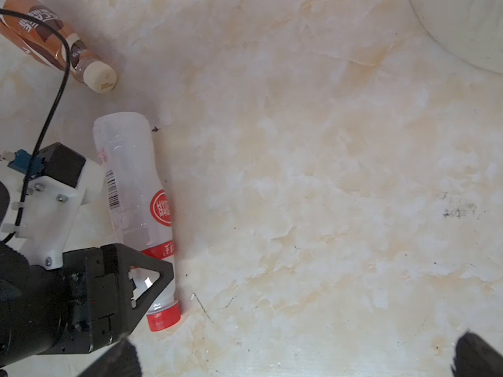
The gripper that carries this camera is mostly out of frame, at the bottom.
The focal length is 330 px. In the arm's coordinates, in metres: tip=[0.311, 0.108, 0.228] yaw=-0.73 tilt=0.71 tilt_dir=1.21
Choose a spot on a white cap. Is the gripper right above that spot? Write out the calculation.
White cap: pixel (100, 77)
Where the gripper would land: (361, 269)
Error right in the picture ≈ -0.287 m
Error up in the picture ≈ 0.197 m
Picture right, in the arm's axes = (cos(yaw), sin(yaw)) = (cos(-0.73), sin(-0.73)) = (0.745, -0.667)
Picture up, in the arm's axes = (-sin(yaw), cos(yaw)) = (0.667, 0.745)
Move = error right × picture right + error up × picture up = -0.287 × (0.745, -0.667) + 0.197 × (0.667, 0.745) = (-0.082, 0.338) m
New position = tip + move = (0.311, 0.108) + (-0.082, 0.338) = (0.229, 0.446) m
Length of the move = √((-0.082)² + 0.338²) = 0.348 m
Lined up (within 0.02 m)? 0.348 ≥ 0.02, so no
